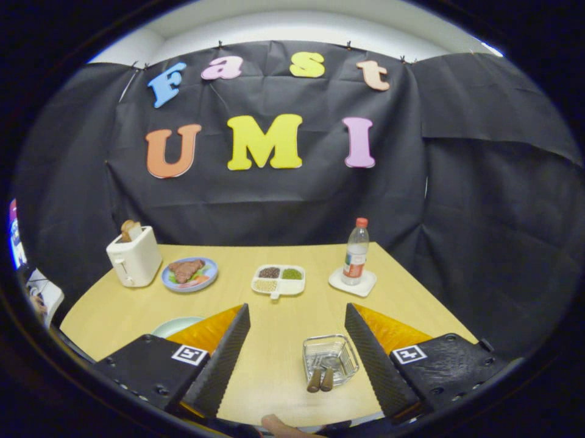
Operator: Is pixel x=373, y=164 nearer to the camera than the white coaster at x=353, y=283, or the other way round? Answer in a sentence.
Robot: The white coaster at x=353, y=283 is closer.
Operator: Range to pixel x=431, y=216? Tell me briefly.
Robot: Maybe 86.3 cm.
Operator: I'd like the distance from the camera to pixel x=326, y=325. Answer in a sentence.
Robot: Pixel x=326, y=325 sits about 38.4 cm away.
